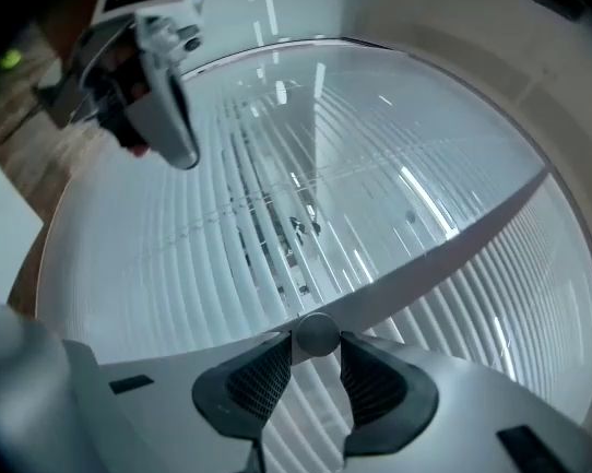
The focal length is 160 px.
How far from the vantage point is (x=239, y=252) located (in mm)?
168

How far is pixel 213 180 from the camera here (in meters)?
0.222

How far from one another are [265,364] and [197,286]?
0.122 meters

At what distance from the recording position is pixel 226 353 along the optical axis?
124 mm

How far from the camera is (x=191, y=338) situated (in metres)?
0.135

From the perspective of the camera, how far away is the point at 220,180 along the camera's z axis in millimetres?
219

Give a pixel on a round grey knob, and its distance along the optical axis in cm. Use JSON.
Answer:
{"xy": [317, 331], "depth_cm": 10.4}

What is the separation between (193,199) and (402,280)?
0.264 metres

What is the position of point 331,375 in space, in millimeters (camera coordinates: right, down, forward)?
(27, 112, 105)

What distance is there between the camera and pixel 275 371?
83mm

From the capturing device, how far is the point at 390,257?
0.147 meters

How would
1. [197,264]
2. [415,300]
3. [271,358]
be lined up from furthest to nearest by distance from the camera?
[197,264]
[415,300]
[271,358]

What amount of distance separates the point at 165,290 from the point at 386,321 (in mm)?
231

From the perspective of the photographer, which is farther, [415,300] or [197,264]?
[197,264]

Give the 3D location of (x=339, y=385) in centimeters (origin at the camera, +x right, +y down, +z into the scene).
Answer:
(3.3, 12.1, 10.1)

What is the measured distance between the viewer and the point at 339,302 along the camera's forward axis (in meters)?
0.122

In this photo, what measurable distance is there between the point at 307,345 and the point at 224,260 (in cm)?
11.7

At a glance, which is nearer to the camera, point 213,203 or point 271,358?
point 271,358
